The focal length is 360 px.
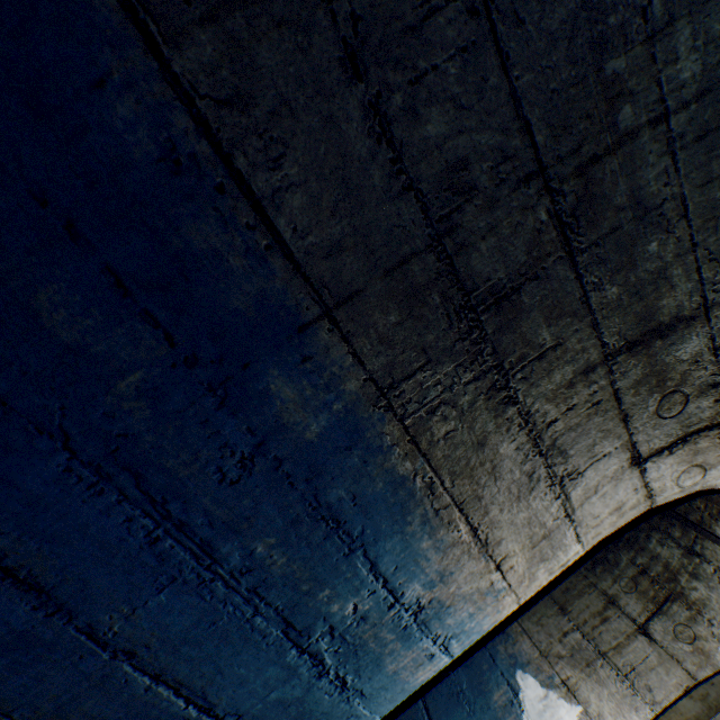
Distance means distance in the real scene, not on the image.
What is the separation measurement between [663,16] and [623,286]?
631 mm

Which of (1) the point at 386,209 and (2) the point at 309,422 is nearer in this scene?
(1) the point at 386,209

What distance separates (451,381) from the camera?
1050mm

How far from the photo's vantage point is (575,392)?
1.18 m

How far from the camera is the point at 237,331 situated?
0.85 m

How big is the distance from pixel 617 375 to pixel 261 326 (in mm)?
1149

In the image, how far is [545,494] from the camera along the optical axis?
4.19 feet

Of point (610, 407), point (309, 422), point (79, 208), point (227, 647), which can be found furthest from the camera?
point (610, 407)

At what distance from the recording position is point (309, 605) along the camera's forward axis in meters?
1.11

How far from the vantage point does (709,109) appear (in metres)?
0.90

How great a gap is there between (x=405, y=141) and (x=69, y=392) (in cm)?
94

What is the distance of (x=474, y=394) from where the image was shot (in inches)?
42.6

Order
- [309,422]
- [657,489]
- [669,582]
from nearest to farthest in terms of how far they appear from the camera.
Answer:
[309,422], [657,489], [669,582]

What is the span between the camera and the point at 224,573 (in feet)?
3.28

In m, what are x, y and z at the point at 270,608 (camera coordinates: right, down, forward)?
(-0.27, 0.74, 1.07)

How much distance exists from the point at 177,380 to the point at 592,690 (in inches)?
132

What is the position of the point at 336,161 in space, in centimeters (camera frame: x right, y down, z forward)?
(-5, -45, 81)

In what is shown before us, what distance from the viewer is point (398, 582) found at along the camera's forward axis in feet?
3.90

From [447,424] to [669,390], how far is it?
833 millimetres

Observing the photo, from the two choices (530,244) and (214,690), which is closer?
(530,244)

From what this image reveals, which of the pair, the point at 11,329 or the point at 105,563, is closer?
the point at 11,329

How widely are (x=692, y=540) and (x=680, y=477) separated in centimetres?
172

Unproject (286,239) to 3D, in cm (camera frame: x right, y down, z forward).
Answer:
(-17, -28, 82)
